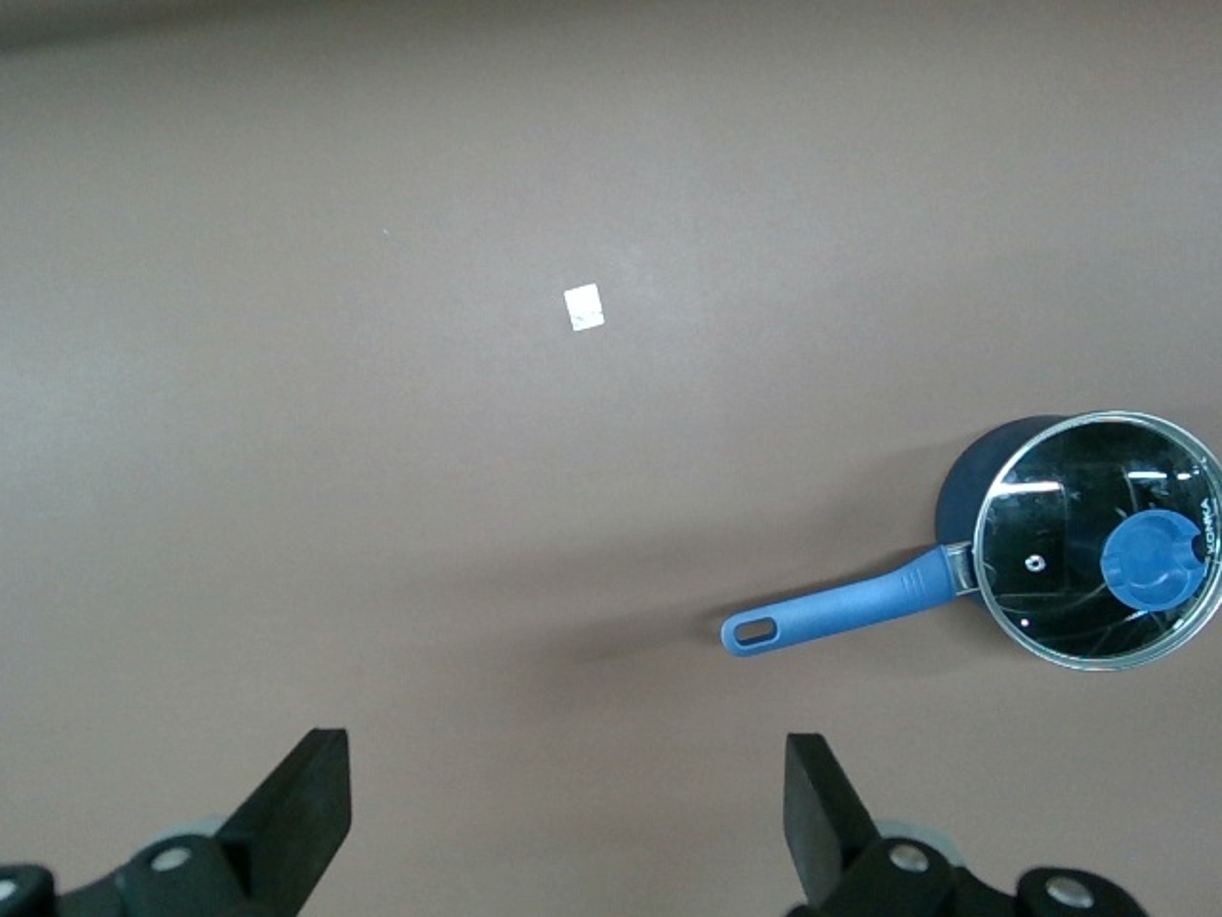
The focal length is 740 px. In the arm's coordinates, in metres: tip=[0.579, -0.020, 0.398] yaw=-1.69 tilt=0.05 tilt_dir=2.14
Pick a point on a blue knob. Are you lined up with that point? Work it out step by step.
Blue knob: at (1152, 564)
Where the gripper would land: (626, 483)
Offset right in the image ≈ 0.315 m
Offset up in the image ≈ -0.034 m
Image right, in the arm's axes = (cos(yaw), sin(yaw)) = (cos(-1.69), sin(-1.69)) = (-0.119, -0.993)
Image up, in the arm's axes = (-sin(yaw), cos(yaw)) = (0.993, -0.119)
Move = offset right * image right + offset up * image up = 0.315 * (-0.119, -0.993) + (-0.034) * (0.993, -0.119) = (-0.071, -0.309) m
Target = tip + move = (0.579, -0.020) + (-0.071, -0.309) = (0.508, -0.329) m
Distance to move = sqrt((-0.071)^2 + (-0.309)^2) = 0.317 m
Lined up (within 0.02 m)? 0.317 >= 0.02, so no
